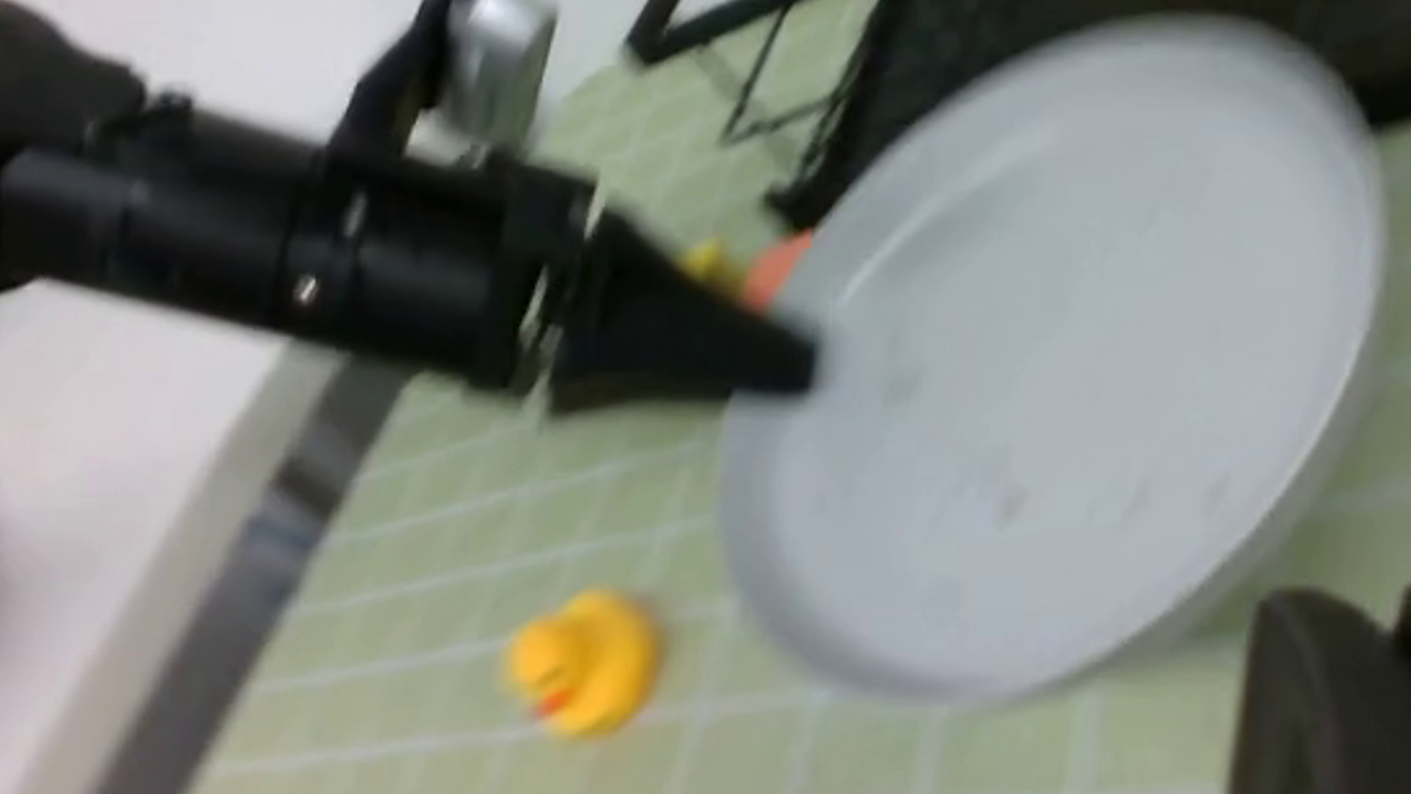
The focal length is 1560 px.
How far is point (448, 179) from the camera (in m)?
0.398
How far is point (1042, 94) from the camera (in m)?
0.465
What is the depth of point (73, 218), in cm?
38.0
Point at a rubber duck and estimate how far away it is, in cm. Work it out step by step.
Position in the image: (585, 660)
Edge pixels: (529, 700), (655, 628)
Apparent size = sqrt((655 - 529)**2 + (700 - 628)**2) = 145 px
Real size ~ 4.7 cm
Distance from the camera = focal length * real size / apparent size = 1560 * 4.7 / 145 = 50.6 cm
